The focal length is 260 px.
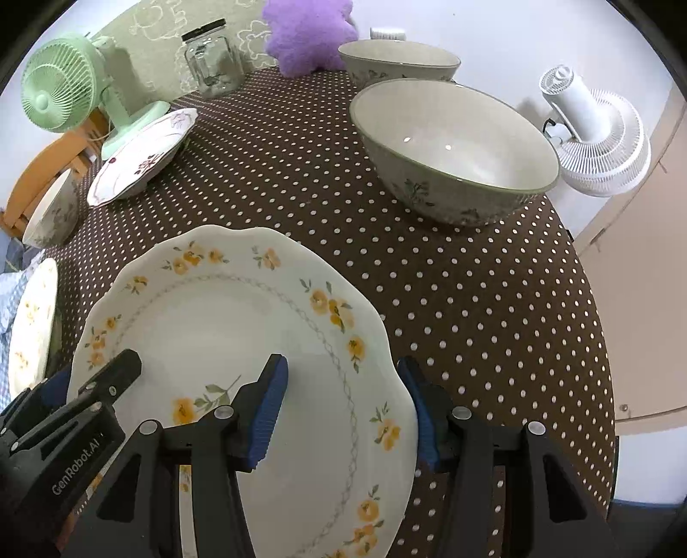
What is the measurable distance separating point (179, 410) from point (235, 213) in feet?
0.472

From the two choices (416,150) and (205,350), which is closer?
(205,350)

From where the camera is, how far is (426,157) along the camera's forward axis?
0.159 meters

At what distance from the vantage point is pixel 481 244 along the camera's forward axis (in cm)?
15.8

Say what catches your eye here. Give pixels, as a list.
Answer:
- white fan (601, 141)

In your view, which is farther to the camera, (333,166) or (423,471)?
(333,166)

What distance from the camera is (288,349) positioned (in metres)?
0.124

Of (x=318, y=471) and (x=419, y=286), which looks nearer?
(x=318, y=471)

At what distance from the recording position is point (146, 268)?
0.132 metres

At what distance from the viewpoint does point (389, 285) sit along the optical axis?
0.493 ft

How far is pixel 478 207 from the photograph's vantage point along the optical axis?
0.348 feet

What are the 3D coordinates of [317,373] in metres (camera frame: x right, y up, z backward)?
(-0.011, -0.036, -0.115)

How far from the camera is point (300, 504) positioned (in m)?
0.092

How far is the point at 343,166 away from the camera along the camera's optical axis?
0.639 feet

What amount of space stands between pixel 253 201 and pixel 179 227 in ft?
0.227

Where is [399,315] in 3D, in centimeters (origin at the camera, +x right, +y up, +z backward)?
(3.2, -1.2, -14.3)

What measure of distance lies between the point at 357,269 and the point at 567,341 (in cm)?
15.0

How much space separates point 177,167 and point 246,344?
0.233m
